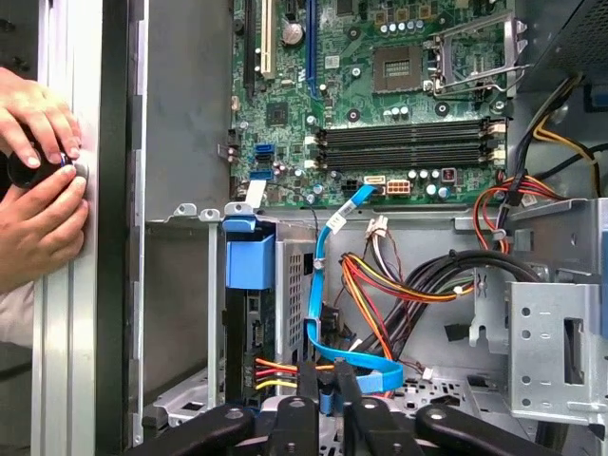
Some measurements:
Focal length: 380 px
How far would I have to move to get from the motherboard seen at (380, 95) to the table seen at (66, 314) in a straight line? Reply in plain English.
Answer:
My estimate is 16.8 inches.
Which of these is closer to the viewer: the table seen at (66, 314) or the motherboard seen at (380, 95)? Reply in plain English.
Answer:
The motherboard.
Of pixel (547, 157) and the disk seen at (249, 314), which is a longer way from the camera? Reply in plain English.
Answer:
It would be pixel (547, 157).
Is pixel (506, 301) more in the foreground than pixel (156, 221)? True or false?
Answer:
false
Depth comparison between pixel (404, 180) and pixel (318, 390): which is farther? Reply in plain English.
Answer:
Pixel (404, 180), by depth.
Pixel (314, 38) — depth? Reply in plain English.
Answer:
Maybe 13.5 inches.
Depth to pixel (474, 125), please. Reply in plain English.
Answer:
Maybe 12.0 inches.
